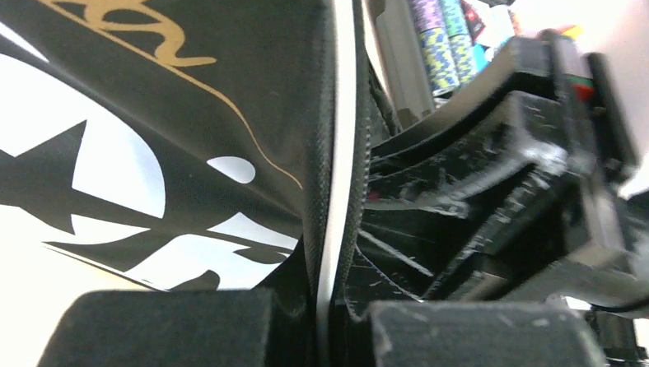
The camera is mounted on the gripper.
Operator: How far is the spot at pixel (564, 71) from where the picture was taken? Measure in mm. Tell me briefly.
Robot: 99mm from the camera.
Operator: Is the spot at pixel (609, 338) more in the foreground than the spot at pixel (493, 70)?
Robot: no
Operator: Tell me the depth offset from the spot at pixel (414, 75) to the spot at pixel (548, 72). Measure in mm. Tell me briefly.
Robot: Estimated -292mm.
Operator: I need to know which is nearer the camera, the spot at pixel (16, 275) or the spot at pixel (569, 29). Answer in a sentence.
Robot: Pretty sure it's the spot at pixel (16, 275).
